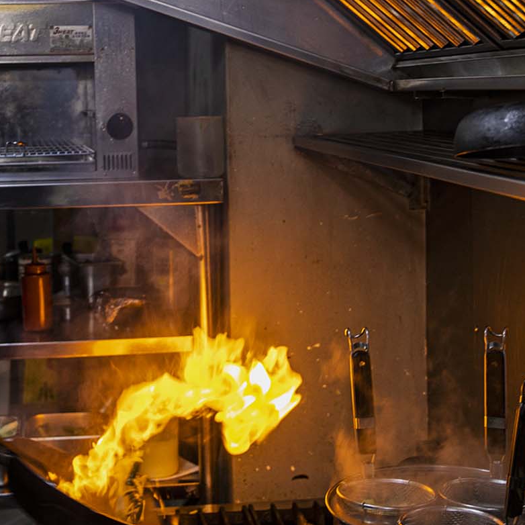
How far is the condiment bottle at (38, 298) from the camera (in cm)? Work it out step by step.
Opposite edges: (35, 254), (37, 332)
True size ≈ 24.5 cm
Size in the image = √((37 - 35)² + (332 - 254)²) = 78 px
Focal length ≈ 900 px
Distance = focal length · true size / size in the image = 900 · 24.5 / 78 = 282.7 cm
